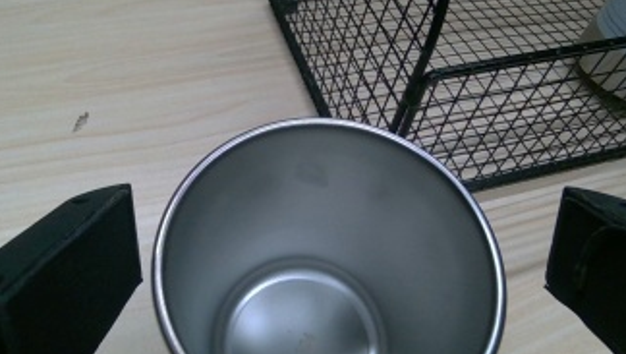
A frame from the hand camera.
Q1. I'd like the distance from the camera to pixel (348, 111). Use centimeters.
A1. I'd say 26.8 centimeters.

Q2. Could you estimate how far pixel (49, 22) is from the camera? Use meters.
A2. Estimated at 0.296 meters.

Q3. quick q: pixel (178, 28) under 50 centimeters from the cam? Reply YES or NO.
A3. YES

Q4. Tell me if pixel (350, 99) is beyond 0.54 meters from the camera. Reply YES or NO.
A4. NO

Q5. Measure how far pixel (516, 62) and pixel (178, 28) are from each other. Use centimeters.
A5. Looks like 23.8 centimeters.

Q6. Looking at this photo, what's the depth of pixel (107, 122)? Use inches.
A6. 9.8 inches from the camera.

